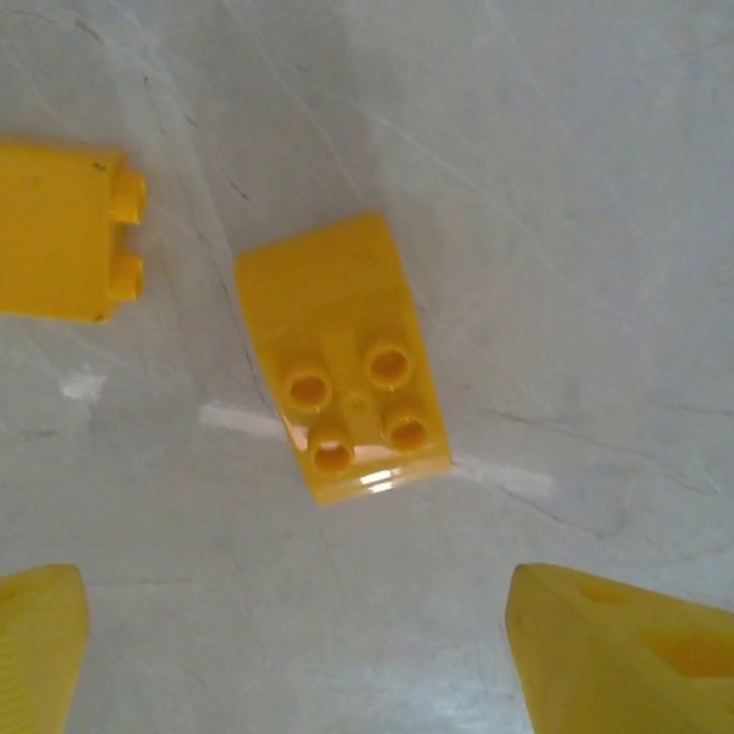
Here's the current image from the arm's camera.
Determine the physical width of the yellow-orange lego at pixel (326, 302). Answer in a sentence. I'd estimate 3.1 centimetres.
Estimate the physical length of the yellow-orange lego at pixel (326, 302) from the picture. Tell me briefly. About 5.7 centimetres.
